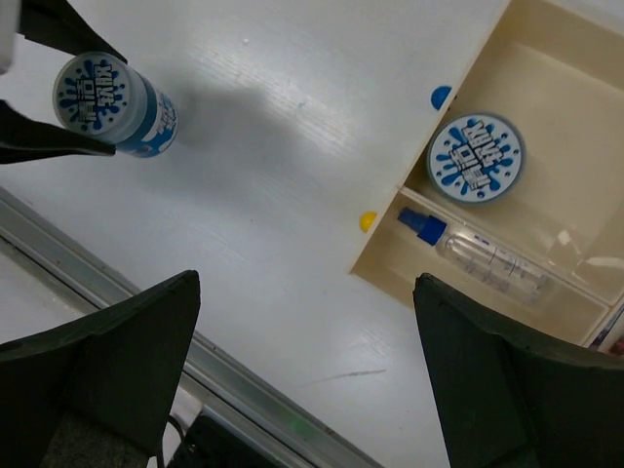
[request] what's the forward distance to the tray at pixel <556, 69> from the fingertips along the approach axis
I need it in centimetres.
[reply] 21.1 cm.
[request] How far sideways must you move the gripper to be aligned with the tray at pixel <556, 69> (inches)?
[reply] 7.5 in to the right.
